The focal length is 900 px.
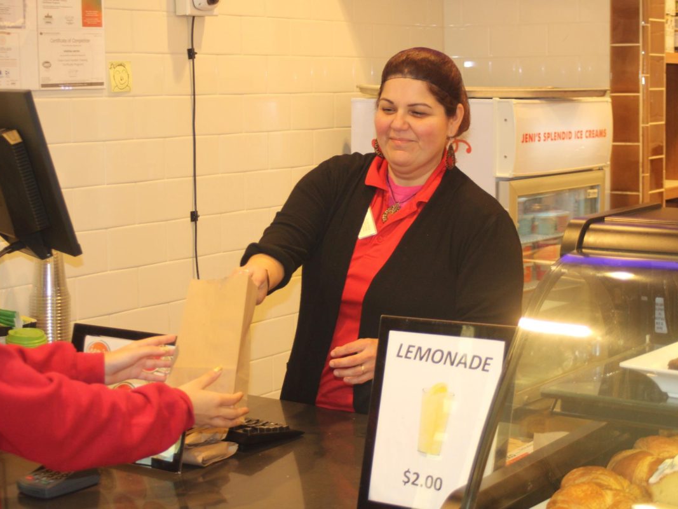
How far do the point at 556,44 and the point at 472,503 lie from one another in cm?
381

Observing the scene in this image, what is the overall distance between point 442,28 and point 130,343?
11.9 ft

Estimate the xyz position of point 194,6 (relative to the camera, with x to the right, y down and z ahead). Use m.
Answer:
(-0.56, -0.97, 3.50)

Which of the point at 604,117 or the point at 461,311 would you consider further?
the point at 604,117

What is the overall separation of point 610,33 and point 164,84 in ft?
7.59

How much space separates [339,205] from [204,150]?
4.64 ft

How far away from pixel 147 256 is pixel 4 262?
62cm

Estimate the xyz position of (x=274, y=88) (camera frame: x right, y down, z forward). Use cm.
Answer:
(-29, -74, 397)

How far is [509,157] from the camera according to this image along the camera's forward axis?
3736 mm

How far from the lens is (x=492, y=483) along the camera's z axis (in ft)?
4.39

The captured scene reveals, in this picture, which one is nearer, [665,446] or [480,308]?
[665,446]

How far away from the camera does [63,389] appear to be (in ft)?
4.59

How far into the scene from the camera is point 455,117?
235 cm

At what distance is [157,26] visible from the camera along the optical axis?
11.3ft

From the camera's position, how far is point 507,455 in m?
1.39

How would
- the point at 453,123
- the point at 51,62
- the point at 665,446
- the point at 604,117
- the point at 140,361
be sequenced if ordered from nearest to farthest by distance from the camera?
1. the point at 665,446
2. the point at 140,361
3. the point at 453,123
4. the point at 51,62
5. the point at 604,117

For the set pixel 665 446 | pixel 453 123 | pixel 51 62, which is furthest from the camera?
pixel 51 62

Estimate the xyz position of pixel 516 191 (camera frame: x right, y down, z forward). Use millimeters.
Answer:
(746, -266, 3789)

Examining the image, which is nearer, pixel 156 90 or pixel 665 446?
pixel 665 446

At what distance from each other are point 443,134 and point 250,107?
1721mm

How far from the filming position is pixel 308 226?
238 cm

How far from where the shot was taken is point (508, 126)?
12.2 ft

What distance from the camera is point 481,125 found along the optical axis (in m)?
3.78
